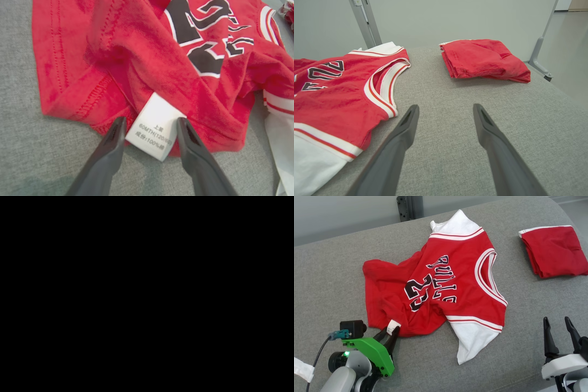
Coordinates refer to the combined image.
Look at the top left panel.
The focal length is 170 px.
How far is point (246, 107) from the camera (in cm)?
16.8
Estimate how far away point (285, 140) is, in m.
0.158
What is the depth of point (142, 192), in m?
0.110
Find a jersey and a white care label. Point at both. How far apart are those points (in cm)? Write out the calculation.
Jersey: pixel (147, 56), depth ≈ 9.9 cm
White care label: pixel (152, 127), depth ≈ 10.3 cm
Gap in the image plane ≈ 4.2 cm
Depth gap = 10.3 - 9.9 = 0.4 cm
Total distance = √(gap in the image plane² + depth gap²) = √(4.2² + 0.4²) = 4.2 cm
